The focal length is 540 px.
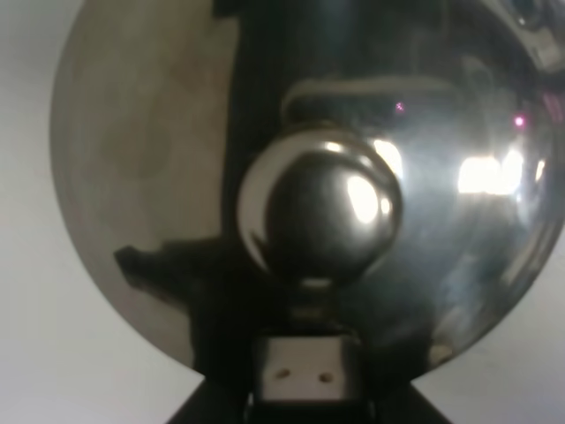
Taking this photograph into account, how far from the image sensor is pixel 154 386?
361mm

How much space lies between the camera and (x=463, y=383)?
0.30 metres

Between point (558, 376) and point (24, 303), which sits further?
point (24, 303)

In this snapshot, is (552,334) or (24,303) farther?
(24,303)

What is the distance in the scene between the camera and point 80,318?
0.36 m

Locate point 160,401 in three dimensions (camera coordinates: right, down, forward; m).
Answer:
(-0.081, 0.129, 0.364)

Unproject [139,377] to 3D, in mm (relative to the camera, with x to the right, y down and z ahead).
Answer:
(-95, 112, 362)

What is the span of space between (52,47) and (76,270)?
13.8 centimetres

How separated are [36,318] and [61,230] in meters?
0.07

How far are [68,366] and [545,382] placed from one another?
301 millimetres

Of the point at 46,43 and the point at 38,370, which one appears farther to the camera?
the point at 38,370

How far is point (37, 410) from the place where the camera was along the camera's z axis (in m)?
0.40

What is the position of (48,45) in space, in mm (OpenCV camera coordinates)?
(-131, -92, 305)

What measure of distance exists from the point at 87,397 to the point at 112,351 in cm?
4.7

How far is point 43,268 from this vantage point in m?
0.35

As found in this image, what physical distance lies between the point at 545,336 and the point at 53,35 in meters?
0.31

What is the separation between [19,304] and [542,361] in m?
0.33

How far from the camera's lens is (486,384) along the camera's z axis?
0.985 ft

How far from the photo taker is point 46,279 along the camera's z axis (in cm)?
35.7

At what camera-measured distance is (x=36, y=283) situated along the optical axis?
1.183ft

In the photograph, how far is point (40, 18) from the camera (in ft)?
0.99
